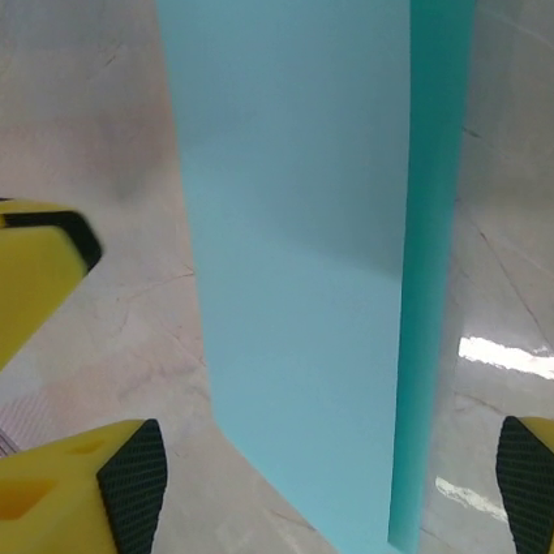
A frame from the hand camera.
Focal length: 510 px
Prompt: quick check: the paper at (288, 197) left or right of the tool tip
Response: left

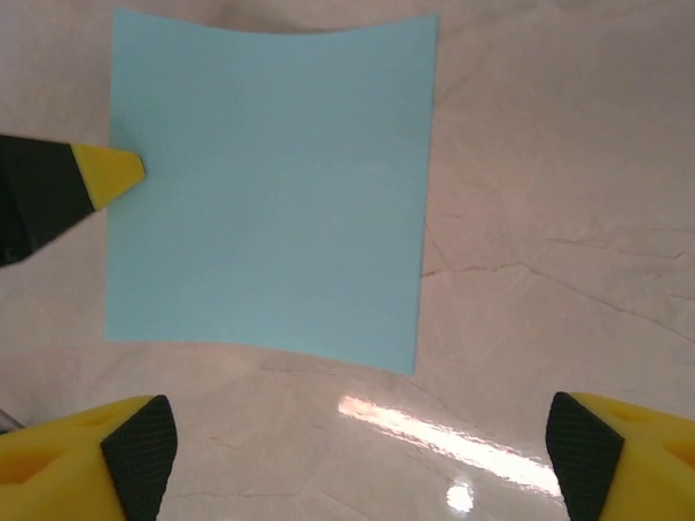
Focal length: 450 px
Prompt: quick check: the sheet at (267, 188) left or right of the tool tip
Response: left

